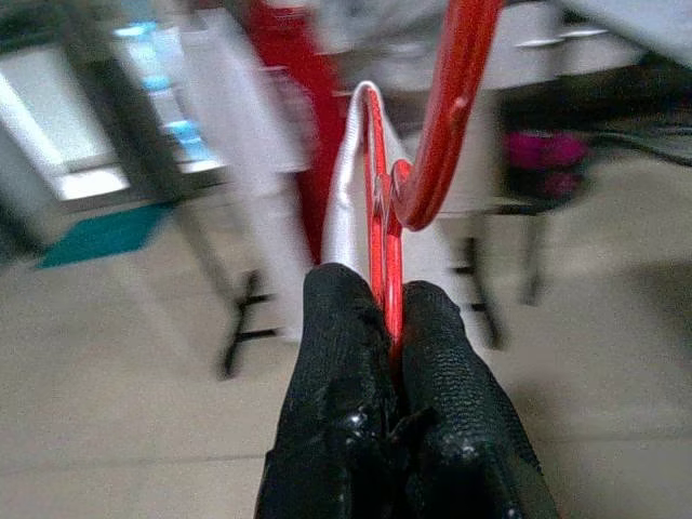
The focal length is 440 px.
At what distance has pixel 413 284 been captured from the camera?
89mm

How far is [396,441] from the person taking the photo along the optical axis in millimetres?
61

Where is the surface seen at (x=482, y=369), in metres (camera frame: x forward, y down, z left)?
(0.068, 0.018, -0.021)

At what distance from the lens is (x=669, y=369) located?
886mm

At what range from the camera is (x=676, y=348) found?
0.906 meters

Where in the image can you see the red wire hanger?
[433, 162]

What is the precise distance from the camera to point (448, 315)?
0.078 metres

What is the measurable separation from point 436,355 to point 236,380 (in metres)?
1.082

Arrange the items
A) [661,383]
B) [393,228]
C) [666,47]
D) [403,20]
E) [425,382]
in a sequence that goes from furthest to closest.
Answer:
[661,383], [403,20], [666,47], [393,228], [425,382]

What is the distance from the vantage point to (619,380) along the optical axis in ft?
2.928

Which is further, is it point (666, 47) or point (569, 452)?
point (569, 452)

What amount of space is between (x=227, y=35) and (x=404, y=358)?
714 millimetres

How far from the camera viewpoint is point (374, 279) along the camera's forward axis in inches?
3.58

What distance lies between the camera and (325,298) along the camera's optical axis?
78mm

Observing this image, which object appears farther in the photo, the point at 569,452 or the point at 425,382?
the point at 569,452

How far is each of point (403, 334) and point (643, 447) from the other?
1.006 meters

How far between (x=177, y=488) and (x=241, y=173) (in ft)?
2.155

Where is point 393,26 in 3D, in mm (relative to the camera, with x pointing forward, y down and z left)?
(657, -342, -71)
